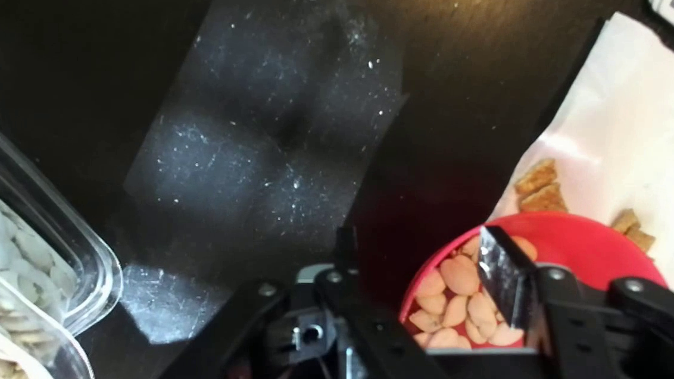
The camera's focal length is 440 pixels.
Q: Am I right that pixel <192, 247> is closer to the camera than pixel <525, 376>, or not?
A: no
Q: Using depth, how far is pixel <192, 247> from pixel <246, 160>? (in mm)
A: ~44 mm
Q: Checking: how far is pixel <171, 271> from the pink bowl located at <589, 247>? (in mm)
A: ~183 mm
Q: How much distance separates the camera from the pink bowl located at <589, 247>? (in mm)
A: ~193 mm
